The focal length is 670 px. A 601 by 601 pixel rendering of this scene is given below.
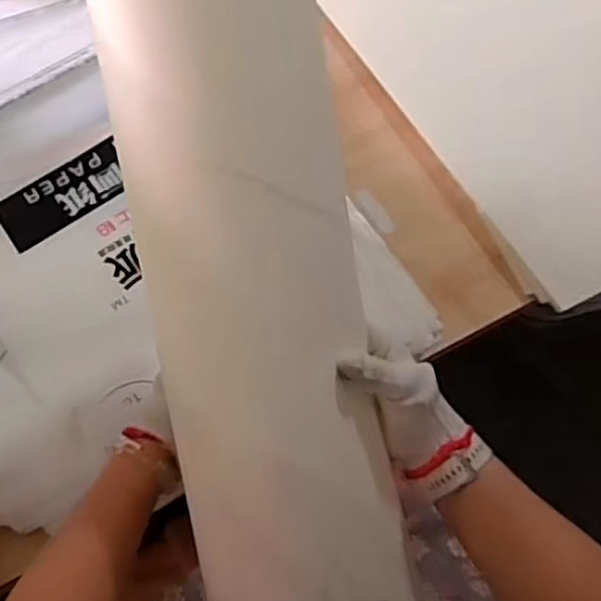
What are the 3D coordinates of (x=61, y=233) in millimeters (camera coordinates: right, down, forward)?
(-249, -70, 669)

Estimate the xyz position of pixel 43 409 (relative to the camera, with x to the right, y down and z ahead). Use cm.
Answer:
(-23.8, 10.1, 60.1)

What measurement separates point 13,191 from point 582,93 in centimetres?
72.2

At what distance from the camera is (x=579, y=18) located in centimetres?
87.1

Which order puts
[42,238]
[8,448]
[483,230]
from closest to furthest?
[8,448] → [42,238] → [483,230]

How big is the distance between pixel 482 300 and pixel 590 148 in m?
0.30

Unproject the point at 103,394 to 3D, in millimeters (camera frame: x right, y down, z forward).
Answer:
(-183, 87, 608)

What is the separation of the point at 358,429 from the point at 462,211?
0.35 m

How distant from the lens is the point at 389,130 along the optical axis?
806 mm

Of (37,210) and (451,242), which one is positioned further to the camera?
(451,242)

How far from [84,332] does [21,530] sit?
7.41 inches

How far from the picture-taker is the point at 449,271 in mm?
777

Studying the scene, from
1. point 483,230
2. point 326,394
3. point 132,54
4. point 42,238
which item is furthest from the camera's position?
point 483,230

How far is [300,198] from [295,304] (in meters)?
0.07

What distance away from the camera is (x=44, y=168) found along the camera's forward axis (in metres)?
0.70

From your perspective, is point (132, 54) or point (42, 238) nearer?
point (132, 54)

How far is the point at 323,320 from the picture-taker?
1.570 ft

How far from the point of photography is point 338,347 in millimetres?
484

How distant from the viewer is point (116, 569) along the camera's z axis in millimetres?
432

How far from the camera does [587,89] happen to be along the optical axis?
35.14 inches

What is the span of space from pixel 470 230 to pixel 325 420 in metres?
0.36

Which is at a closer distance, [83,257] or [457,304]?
[83,257]

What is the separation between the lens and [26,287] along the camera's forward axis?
640 millimetres
